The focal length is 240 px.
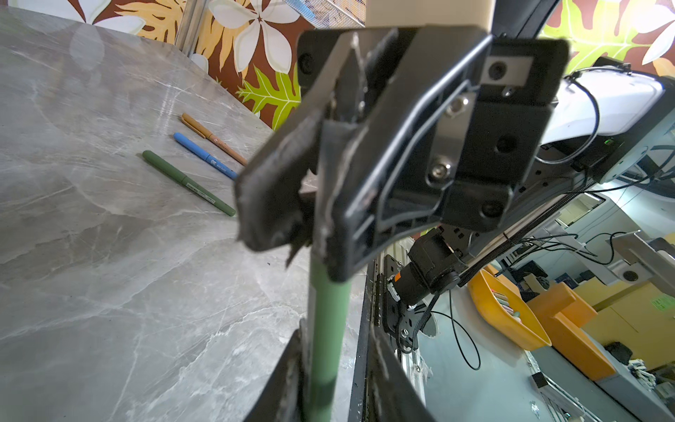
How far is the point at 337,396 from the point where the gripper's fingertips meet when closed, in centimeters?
23.2

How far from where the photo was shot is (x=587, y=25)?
19.09 inches

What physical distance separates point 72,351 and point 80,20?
23.07 inches

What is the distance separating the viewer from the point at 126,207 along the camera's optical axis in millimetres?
265

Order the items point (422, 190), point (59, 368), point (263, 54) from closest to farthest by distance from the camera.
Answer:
point (422, 190) → point (59, 368) → point (263, 54)

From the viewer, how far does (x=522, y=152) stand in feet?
0.290

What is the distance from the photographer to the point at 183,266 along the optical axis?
261 mm

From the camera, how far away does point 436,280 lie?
0.401 meters

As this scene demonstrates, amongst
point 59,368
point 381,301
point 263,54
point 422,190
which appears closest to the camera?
point 422,190

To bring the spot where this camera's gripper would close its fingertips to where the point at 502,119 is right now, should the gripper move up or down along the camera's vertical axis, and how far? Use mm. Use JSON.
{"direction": "up", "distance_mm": 82}

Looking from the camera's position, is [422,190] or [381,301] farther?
[381,301]

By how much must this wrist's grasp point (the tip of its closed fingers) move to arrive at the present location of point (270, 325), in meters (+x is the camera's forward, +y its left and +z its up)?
(0.184, 0.076, -0.077)

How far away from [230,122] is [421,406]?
59.0 cm

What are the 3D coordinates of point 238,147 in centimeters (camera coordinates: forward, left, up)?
(49.2, 20.2, 11.9)

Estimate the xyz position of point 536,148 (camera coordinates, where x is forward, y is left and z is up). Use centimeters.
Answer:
(8.7, -7.3, 2.0)

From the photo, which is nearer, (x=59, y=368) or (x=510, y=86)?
(x=510, y=86)

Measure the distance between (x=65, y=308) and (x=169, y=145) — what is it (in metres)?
0.256

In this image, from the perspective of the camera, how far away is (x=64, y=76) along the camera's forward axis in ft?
1.098

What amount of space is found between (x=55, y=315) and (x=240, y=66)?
0.672 meters

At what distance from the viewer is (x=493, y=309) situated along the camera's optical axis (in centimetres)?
63.9

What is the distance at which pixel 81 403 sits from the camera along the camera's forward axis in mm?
159

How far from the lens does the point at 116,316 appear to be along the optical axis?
0.652ft

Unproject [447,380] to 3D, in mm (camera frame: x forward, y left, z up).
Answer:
(404, -190, -274)

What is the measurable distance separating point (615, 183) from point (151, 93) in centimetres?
75.3

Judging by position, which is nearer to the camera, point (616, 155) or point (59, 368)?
point (59, 368)

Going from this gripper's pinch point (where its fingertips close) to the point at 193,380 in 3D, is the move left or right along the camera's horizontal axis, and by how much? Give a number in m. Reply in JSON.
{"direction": "left", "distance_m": 0.121}

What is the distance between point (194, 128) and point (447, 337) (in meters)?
0.631
